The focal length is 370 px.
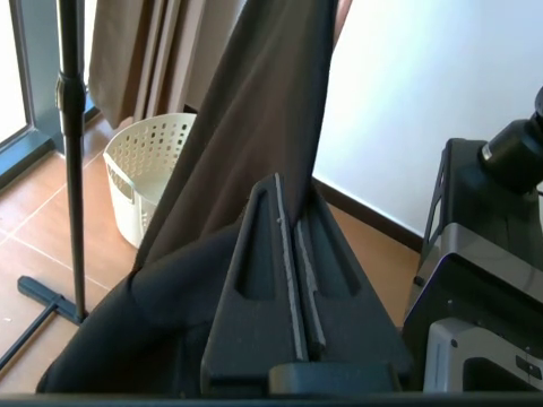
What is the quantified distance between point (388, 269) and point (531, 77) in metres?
0.84

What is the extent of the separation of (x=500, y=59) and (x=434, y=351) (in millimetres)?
1069

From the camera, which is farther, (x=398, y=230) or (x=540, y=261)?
(x=398, y=230)

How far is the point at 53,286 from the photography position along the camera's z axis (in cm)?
105.4

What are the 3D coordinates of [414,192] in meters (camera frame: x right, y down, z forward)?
(0.574, -0.044, 1.502)

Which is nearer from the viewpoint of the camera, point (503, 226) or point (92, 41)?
point (503, 226)

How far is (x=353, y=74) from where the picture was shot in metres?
1.28

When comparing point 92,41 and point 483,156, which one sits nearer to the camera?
point 483,156

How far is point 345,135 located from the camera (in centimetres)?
144.5

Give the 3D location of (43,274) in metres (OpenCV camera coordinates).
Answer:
(-0.682, 0.211, 1.061)

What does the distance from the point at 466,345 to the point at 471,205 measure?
0.648 feet

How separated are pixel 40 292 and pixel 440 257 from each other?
1.05 m

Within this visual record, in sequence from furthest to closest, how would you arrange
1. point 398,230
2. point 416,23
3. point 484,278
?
point 398,230 → point 416,23 → point 484,278

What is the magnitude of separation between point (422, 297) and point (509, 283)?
0.323 ft

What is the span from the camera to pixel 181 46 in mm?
1236

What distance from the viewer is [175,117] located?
1196mm

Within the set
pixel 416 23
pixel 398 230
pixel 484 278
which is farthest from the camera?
pixel 398 230

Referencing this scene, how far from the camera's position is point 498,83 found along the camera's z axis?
1141mm

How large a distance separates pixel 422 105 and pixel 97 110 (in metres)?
1.25

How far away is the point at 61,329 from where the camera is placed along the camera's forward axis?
989 mm

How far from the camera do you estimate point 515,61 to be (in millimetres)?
1090

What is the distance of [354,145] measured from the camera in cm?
146.1

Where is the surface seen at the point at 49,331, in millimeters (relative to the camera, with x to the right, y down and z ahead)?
(-612, 353, 975)
